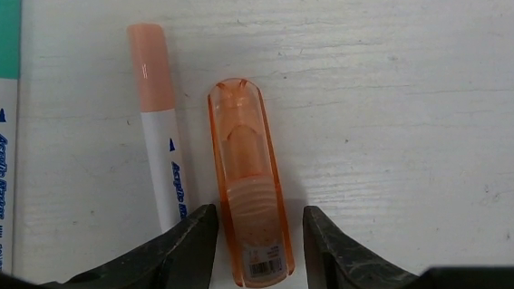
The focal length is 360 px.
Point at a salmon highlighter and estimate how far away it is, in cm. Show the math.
Location: (248, 183)
Edges: (230, 79), (266, 287)
Size in the image = √((266 - 230)² + (287 - 79)²) = 211 px
True size ≈ 8.5 cm
Distance from the camera = focal length · true size / size in the image = 360 · 8.5 / 211 = 14.5 cm
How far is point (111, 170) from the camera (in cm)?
14.2
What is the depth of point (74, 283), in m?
0.068
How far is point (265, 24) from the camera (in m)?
0.135
